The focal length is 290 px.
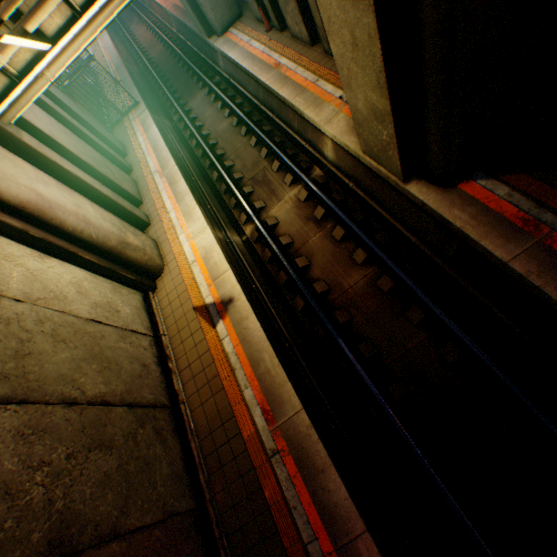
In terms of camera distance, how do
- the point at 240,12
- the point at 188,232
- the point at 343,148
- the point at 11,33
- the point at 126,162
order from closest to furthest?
the point at 11,33
the point at 343,148
the point at 188,232
the point at 126,162
the point at 240,12

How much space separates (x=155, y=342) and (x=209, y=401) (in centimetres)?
229

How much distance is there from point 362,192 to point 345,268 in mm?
2246

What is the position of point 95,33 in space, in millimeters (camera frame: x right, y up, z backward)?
(-4214, 5642, -6743)

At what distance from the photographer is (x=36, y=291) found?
5812mm

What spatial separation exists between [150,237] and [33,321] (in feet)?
15.8

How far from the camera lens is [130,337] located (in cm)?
711

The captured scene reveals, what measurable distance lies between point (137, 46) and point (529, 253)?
29734 millimetres

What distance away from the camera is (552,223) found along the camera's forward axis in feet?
16.0

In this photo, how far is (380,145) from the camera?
6.14m

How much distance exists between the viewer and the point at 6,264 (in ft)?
18.6

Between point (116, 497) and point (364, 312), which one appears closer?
point (116, 497)

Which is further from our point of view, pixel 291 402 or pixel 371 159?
pixel 371 159

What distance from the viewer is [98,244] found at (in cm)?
749

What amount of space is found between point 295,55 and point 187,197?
6383 millimetres

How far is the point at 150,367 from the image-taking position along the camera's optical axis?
6.97m

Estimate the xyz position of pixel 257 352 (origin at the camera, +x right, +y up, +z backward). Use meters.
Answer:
(-0.48, -1.67, -6.57)

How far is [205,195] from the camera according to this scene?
11097mm

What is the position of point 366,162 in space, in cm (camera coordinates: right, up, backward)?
(225, 297, -740)

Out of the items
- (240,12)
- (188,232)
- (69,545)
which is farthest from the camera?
(240,12)

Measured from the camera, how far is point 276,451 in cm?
556

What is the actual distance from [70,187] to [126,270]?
2.95m

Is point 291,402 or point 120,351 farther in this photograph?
point 120,351
